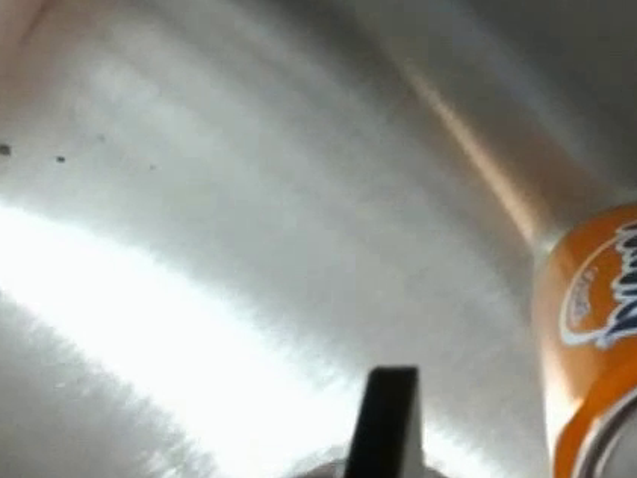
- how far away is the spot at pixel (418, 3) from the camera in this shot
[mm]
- The estimated depth of the spot at pixel (418, 3) from the camera is 254 mm.
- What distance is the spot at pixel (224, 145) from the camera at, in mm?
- The picture puts the spot at pixel (224, 145) at a depth of 268 mm.
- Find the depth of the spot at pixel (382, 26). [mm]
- From the viewpoint of this photo, the spot at pixel (382, 26) is 256 mm away.
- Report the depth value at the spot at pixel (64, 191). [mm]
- Along the camera's viewing axis, the spot at pixel (64, 191) is 275 mm out.
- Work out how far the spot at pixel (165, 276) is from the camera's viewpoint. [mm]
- The camera is separated from the spot at pixel (165, 276) by 278 mm.
